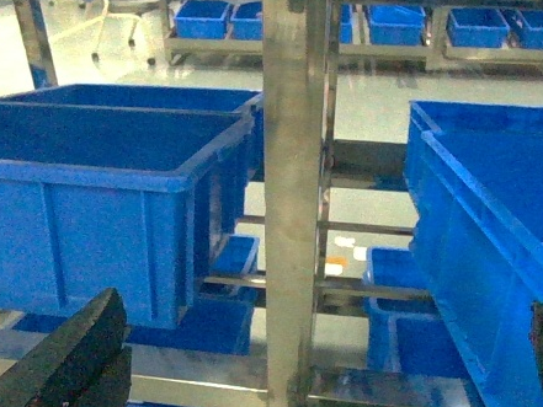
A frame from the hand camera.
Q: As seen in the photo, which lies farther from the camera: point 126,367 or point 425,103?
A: point 425,103
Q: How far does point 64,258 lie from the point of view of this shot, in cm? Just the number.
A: 50.8
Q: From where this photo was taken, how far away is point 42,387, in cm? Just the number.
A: 7.6
